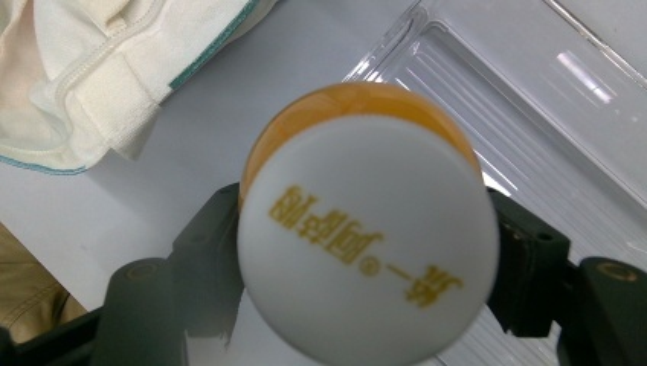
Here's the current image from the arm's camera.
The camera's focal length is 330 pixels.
What's the distance to the white cap at [368, 246] from the camera position (centimetres)? Round it. Just the number. 6
Give me the range from the camera to the point at [48, 86]. Use centimetres. Round it. Just the number. 14
So how far away from us is the point at [264, 46] in this picture (centimetres)? Round it. Just the number. 24
Would you say the point at [173, 38] lies more than 8.5 centimeters from where the camera is? Write 1 for yes and 0 for no. 1
What depth does the camera see the point at [473, 244] at (centimetres)? Round it. Just the number. 6
Checking: how far is the point at [371, 17] from my camera right now (centimetres)? Round it. Just the number. 23
Please report the distance between the lens and the point at [286, 51]. Use centimetres. Round it. Just the number. 24
